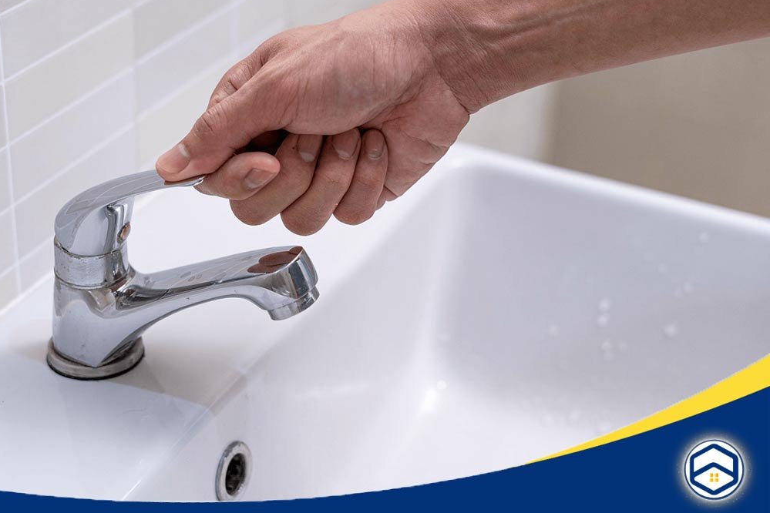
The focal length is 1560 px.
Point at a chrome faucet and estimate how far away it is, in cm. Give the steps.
Pixel: (147, 298)
Edges: (55, 287), (314, 270)
Span in pixels = sqrt((314 - 55)**2 + (287 - 270)**2) = 260 px
Actual span ~ 13.2 cm
Distance = focal length * actual span / span in pixels = 1560 * 13.2 / 260 = 79.2 cm
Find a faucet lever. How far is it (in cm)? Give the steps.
Pixel: (105, 213)
Edges: (58, 243), (202, 176)
Span in pixels = sqrt((202 - 58)**2 + (243 - 176)**2) = 159 px
Actual span ~ 7.9 cm
Distance = focal length * actual span / span in pixels = 1560 * 7.9 / 159 = 77.5 cm
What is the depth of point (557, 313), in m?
1.064
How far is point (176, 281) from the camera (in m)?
0.797
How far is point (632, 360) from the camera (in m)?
1.047
